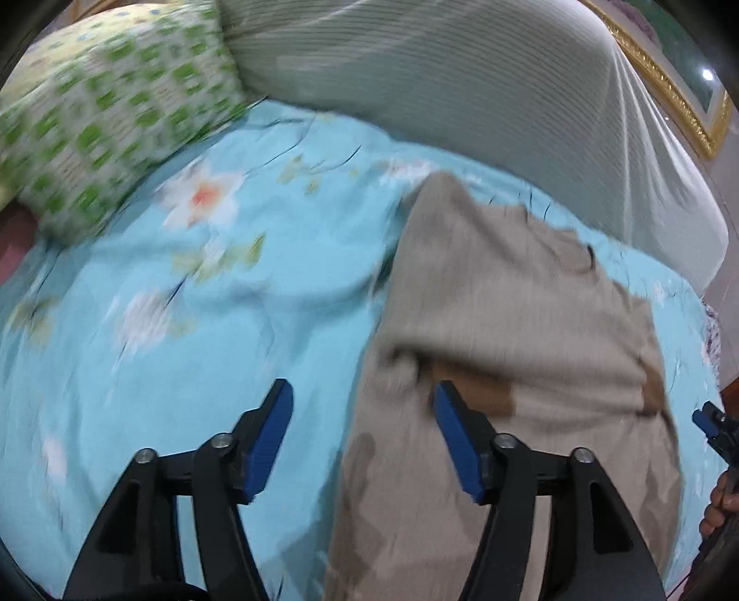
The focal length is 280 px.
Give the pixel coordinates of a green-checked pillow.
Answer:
(106, 125)

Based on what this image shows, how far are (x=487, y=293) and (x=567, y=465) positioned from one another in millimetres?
204

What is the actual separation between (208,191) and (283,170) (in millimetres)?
84

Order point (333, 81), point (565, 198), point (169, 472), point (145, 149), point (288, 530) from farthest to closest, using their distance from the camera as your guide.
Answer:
point (565, 198) > point (333, 81) > point (145, 149) > point (288, 530) > point (169, 472)

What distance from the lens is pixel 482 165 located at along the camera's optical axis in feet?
1.180

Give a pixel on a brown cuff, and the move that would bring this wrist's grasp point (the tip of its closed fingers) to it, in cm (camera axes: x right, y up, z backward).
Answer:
[476,393], offset (7.9, -2.5, -5.6)

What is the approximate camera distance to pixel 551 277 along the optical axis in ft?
0.934

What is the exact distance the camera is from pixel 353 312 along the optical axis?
0.214 metres

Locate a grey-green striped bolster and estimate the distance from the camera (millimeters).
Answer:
(462, 83), 271 millimeters

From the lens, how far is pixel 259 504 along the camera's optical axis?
0.433 feet

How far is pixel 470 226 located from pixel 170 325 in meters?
0.284

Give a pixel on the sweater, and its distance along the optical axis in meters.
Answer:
(508, 296), 0.252 meters

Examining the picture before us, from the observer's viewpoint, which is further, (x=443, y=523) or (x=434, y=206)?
(x=434, y=206)

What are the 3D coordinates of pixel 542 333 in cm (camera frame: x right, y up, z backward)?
(17.3, -2.4, -24.2)

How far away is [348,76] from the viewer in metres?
0.287

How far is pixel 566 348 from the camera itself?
24.3 cm

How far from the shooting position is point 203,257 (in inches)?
8.28

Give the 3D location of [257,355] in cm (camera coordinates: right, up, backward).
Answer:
(-7.3, -3.1, -18.1)

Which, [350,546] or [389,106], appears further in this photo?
[389,106]

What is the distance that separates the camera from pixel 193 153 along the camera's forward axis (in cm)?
27.9

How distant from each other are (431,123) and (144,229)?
1.225 ft
